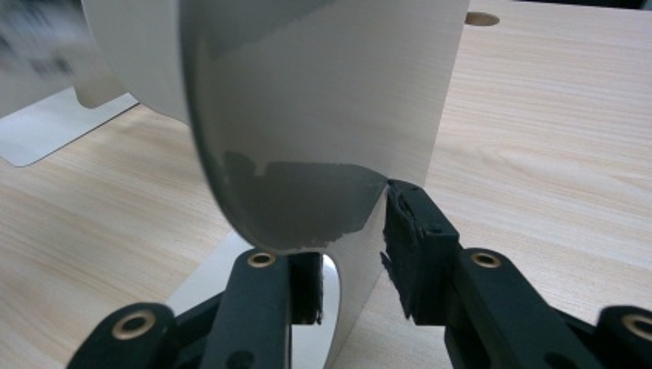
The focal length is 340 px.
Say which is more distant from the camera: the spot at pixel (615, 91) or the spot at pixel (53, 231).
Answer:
The spot at pixel (615, 91).
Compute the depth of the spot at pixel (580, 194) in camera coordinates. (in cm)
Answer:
Roughly 20.3 centimetres.
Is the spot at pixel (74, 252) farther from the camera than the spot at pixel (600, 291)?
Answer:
Yep.
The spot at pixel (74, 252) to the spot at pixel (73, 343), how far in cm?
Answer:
Roughly 5.5 centimetres.
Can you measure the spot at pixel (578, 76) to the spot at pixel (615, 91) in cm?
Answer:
Roughly 3.3 centimetres.
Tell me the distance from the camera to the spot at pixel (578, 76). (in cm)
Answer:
Roughly 30.4 centimetres.
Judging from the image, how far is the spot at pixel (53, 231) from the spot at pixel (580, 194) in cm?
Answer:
Roughly 31.8 centimetres.
